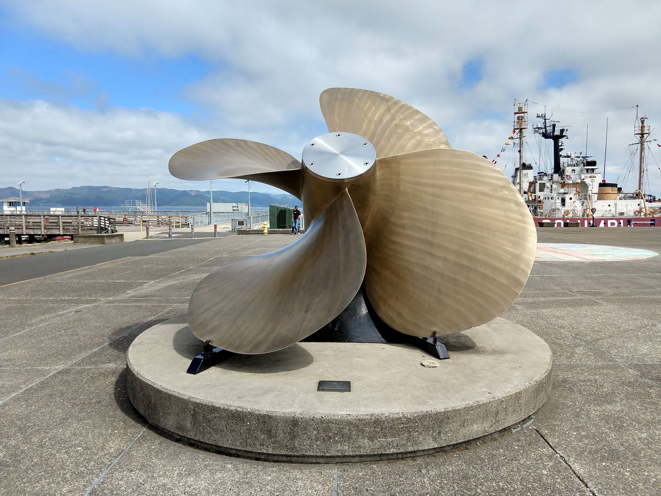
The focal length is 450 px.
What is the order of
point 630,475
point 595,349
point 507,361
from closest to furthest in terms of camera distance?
point 630,475 < point 507,361 < point 595,349

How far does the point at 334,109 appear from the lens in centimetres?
550

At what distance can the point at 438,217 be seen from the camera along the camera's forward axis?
173 inches

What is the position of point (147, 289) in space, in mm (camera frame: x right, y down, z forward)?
(-3844, 880, 9445)

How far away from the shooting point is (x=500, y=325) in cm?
546

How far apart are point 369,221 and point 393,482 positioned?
2.59 meters

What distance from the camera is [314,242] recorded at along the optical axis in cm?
429

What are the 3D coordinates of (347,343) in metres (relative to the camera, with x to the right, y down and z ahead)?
(0.18, 1.01, 4.75)

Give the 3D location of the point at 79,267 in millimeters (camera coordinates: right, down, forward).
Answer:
(-7222, 561, 12891)

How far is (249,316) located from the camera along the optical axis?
4055mm

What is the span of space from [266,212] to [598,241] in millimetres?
33662

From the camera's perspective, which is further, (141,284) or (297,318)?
(141,284)

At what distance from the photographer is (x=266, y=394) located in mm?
3314

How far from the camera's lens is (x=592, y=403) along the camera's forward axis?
3873 mm

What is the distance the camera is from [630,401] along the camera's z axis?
3.91m

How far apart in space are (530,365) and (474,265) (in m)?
1.00

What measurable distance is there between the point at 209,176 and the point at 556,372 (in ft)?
13.6

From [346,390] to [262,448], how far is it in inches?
29.2

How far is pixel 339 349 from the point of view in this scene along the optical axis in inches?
178

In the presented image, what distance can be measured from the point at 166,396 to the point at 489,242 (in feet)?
10.1

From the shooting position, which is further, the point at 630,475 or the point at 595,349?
the point at 595,349

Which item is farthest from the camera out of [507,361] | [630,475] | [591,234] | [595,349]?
[591,234]

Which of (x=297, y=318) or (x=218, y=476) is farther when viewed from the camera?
(x=297, y=318)
